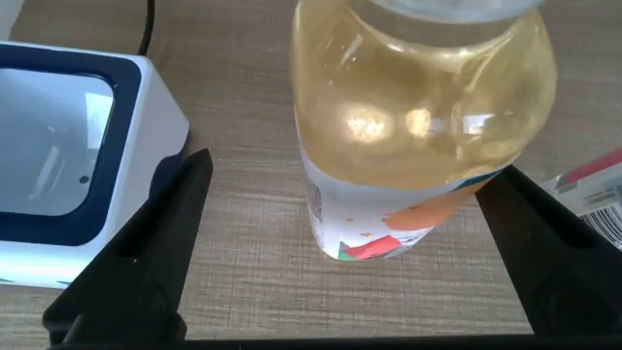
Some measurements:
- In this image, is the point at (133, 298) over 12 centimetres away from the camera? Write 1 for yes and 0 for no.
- 0
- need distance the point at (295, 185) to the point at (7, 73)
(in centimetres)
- Around 15.5 centimetres.
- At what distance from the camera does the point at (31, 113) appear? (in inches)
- Depth: 5.6 inches.
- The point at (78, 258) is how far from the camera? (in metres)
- About 0.122 metres.
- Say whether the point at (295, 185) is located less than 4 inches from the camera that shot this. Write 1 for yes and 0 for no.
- 0
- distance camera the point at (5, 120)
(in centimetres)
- It's about 14.1 centimetres away.
